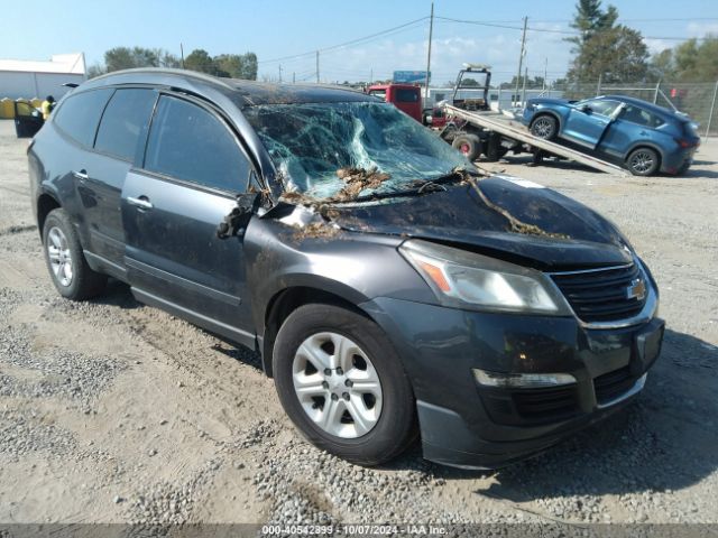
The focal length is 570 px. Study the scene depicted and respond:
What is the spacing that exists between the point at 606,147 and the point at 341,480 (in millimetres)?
13172

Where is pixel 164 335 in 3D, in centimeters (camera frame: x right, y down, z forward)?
(-146, 50, 427)

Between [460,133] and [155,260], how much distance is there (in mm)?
12907

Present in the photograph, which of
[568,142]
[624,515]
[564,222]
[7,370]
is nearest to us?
[624,515]

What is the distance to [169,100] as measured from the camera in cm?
371

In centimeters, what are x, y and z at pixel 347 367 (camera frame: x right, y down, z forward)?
(-6, 46, 268)

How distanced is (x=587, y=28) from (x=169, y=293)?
65.9 metres

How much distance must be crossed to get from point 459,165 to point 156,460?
2.58m

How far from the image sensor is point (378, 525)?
2404mm

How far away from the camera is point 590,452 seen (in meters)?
2.89

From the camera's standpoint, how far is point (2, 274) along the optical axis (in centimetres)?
559

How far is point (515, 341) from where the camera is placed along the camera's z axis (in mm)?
2311

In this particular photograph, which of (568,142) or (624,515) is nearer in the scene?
(624,515)

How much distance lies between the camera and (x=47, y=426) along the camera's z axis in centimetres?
310

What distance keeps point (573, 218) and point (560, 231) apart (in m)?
0.30

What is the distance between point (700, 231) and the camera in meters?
7.57

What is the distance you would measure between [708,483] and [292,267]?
2.21m

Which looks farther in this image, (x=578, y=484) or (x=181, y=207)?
(x=181, y=207)

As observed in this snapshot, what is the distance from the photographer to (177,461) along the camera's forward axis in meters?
2.82

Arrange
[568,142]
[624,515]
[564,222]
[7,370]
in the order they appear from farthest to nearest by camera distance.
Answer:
[568,142]
[7,370]
[564,222]
[624,515]

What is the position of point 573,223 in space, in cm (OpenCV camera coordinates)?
(116, -25, 306)

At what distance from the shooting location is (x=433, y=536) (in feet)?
7.70

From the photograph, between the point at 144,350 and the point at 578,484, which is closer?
the point at 578,484
